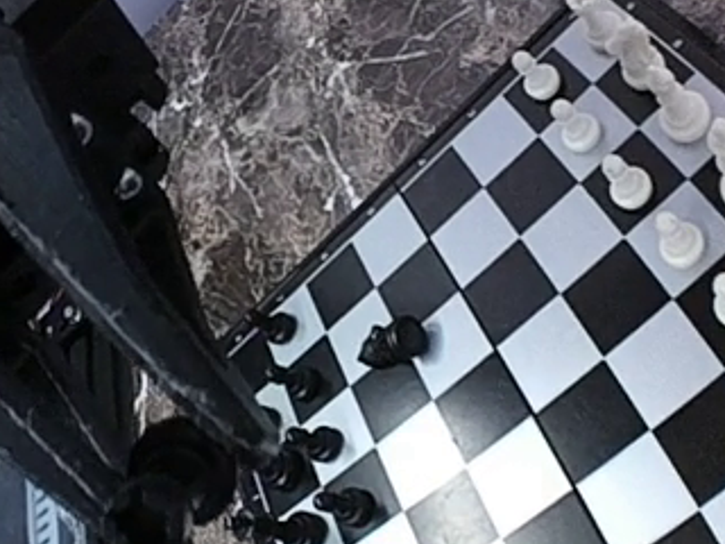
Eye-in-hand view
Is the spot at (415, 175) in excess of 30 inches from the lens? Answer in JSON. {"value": false}
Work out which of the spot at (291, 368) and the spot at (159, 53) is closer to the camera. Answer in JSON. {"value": "spot at (291, 368)"}
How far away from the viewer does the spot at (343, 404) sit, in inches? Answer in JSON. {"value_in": 13.0}
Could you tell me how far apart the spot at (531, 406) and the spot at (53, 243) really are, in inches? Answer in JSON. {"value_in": 7.9}
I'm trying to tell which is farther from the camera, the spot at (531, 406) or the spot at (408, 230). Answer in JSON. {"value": "spot at (408, 230)"}
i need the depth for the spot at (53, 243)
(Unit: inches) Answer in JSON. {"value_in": 4.4}
